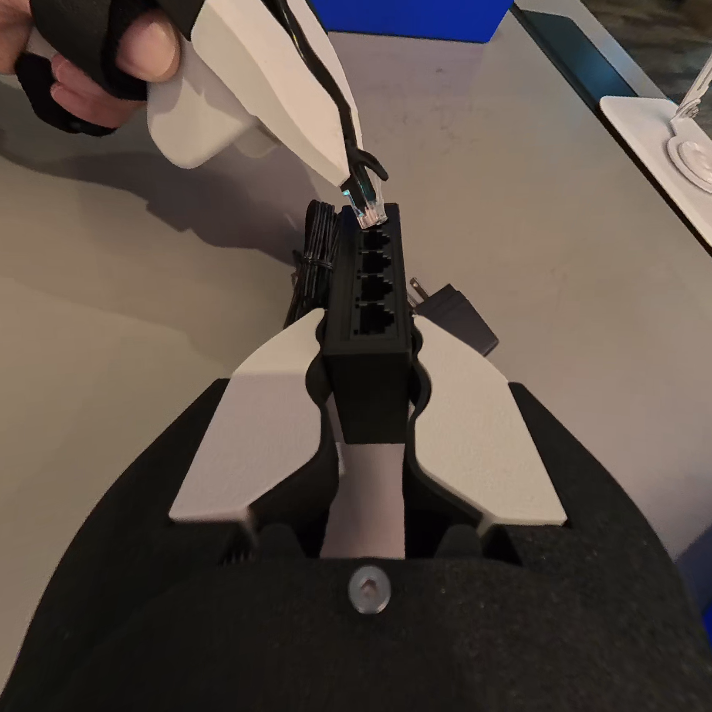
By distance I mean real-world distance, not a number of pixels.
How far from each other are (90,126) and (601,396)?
30.7 centimetres

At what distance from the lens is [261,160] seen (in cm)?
22.0

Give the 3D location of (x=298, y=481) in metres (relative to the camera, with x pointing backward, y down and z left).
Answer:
(-0.068, 0.024, 0.011)

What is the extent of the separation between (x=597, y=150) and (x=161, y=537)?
449 millimetres

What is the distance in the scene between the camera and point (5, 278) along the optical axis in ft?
0.521

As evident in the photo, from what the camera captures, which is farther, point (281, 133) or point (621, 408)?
point (621, 408)

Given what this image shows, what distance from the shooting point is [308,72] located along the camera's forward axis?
4.19 inches

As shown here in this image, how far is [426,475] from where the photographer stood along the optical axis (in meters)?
0.069

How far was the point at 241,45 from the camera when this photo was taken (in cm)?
9.3

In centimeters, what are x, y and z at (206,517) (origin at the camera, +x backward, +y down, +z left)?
(-6.3, 2.8, 2.6)

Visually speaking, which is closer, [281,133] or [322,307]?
[281,133]

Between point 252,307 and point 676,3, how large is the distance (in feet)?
19.901

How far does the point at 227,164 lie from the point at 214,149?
104mm

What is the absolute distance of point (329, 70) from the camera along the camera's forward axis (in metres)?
0.122

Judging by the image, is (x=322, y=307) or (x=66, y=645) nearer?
(x=66, y=645)

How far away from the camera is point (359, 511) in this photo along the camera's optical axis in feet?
0.516

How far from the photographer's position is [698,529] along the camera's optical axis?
0.195 m
